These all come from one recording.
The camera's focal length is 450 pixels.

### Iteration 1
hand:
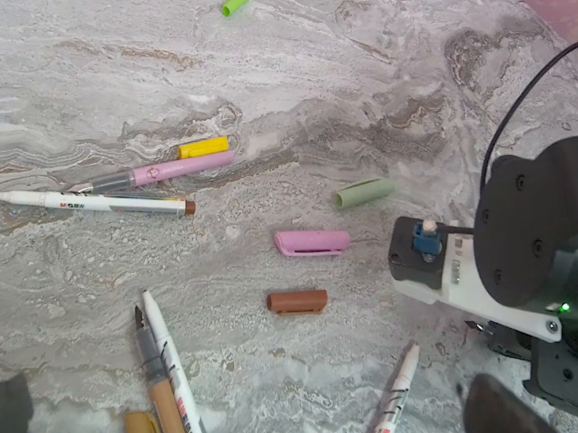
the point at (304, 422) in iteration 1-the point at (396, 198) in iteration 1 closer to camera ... The point at (304, 422) in iteration 1

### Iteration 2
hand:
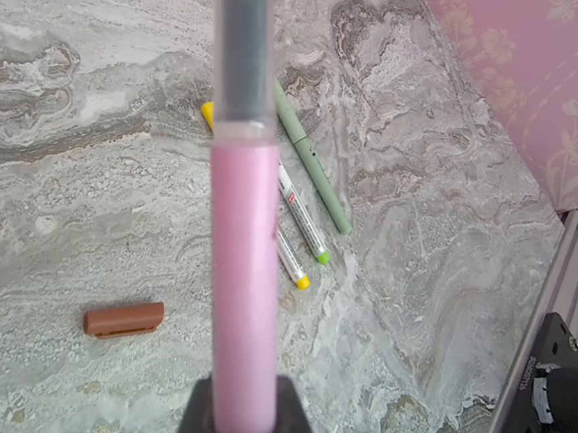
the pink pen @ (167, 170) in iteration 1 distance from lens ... 324 mm
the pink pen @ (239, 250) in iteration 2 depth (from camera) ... 74 mm
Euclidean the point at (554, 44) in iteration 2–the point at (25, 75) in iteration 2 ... 637 mm
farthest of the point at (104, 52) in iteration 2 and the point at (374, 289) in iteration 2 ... The point at (374, 289) in iteration 2
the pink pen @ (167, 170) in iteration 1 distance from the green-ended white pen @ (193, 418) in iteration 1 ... 152 mm
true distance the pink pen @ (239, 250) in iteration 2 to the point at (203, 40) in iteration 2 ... 307 mm
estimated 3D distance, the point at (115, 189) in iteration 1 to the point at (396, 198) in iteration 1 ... 234 mm
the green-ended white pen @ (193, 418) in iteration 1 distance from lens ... 270 mm
